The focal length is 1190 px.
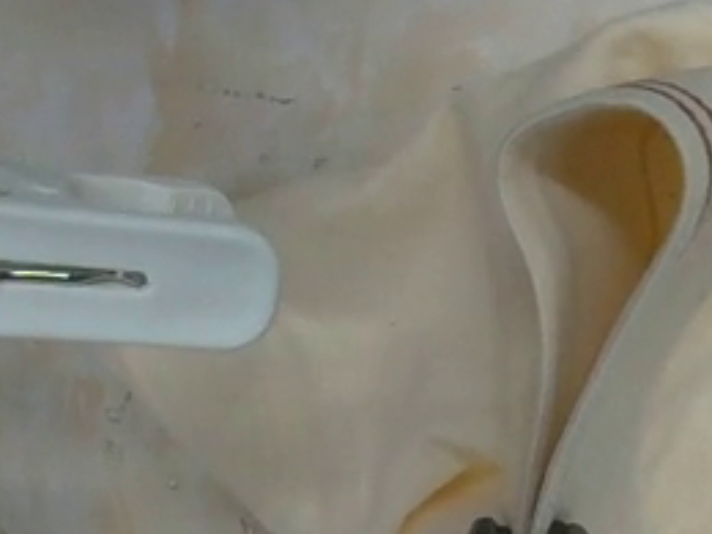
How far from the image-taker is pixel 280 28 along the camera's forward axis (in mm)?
240

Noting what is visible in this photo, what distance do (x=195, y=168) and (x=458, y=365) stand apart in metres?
0.07

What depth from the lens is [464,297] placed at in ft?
0.67

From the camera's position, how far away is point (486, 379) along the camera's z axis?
0.646 feet

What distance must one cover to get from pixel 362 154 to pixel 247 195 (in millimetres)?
25

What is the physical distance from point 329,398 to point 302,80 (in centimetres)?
6.3

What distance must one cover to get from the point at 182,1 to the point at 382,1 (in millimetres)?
43

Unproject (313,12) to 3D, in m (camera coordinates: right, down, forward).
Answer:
(-0.007, -0.048, 0.237)

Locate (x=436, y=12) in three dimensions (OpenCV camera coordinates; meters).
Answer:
(0.016, -0.047, 0.227)

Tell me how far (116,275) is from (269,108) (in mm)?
112

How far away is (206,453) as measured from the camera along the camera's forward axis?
231 mm

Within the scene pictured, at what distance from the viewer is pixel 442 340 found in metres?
0.20

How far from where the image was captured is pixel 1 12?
0.878 ft

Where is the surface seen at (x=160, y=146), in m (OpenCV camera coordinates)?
(-0.038, -0.023, 0.249)

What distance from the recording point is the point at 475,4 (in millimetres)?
224

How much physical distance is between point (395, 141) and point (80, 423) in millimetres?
88

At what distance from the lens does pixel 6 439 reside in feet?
0.85

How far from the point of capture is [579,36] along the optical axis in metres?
0.21
